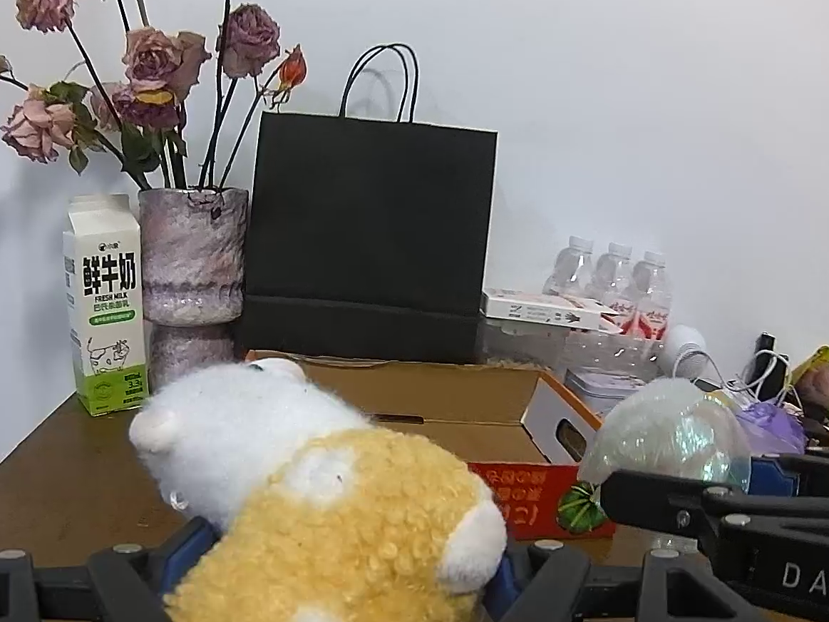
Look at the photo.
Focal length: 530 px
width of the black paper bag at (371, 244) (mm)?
approx. 254 mm

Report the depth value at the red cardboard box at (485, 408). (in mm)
approx. 589 mm

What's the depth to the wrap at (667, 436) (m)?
approx. 0.153 m

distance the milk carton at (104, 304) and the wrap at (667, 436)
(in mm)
approx. 513 mm

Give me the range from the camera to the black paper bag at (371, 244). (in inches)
approx. 21.4 in

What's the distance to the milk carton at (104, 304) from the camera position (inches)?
approx. 20.1 in

